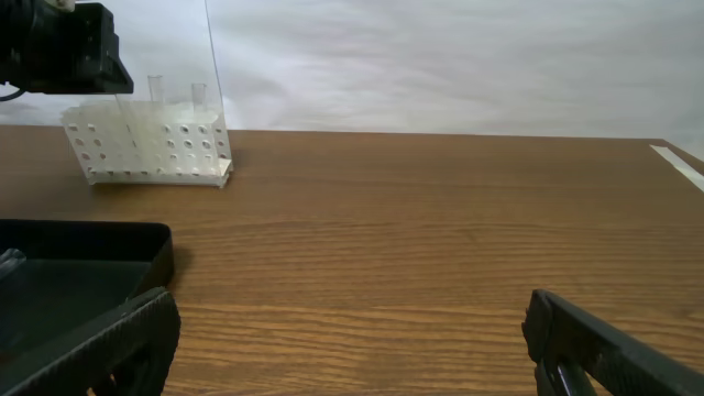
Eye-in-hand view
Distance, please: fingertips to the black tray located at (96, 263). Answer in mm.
Distance is 343 mm.
